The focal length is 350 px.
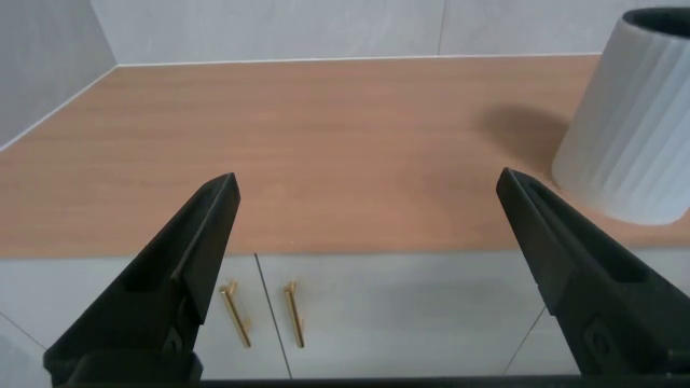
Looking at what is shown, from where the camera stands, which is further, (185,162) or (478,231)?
(185,162)

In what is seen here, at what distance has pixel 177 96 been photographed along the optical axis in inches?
27.25

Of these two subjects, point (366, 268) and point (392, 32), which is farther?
point (392, 32)

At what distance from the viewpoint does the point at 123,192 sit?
468 millimetres

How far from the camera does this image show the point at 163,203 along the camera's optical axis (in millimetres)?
448

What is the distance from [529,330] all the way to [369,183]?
360 millimetres

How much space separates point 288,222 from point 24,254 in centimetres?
30.0

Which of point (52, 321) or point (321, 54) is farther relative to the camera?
point (321, 54)

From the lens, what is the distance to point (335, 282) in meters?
0.434

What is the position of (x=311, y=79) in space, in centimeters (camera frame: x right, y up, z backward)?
(-6.9, 25.3, -74.4)

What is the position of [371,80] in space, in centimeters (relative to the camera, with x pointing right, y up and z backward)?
(5.8, 24.7, -73.2)

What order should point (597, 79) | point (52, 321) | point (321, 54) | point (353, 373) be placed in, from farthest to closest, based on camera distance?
point (321, 54) > point (353, 373) > point (52, 321) > point (597, 79)

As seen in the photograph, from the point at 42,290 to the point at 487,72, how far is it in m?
0.858

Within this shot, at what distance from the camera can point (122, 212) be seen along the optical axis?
0.439 meters

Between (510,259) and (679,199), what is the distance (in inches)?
7.49

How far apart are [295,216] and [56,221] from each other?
299mm

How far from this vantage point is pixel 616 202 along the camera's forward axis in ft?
1.275

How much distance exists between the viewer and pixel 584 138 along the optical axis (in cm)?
39.0

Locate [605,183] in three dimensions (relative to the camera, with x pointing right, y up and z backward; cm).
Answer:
(29.2, 1.6, -38.6)

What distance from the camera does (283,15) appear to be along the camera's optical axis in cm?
76.6

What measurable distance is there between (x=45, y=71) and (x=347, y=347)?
29.46 inches

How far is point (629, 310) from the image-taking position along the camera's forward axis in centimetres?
7.0

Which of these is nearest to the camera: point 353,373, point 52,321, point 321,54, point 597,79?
point 597,79
